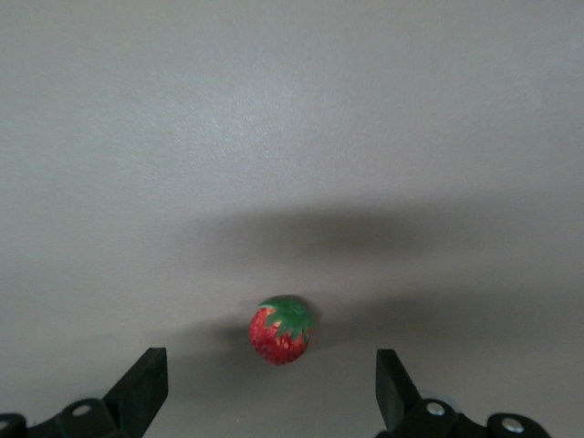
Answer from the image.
up or down, end-effector frame, gripper line to the strawberry, how far
Report lengths in cm. A rough figure will do. -> up by 1 cm
how far ahead along the gripper direction is the strawberry
Report lengths in cm. A rough figure will do. -> approximately 1 cm
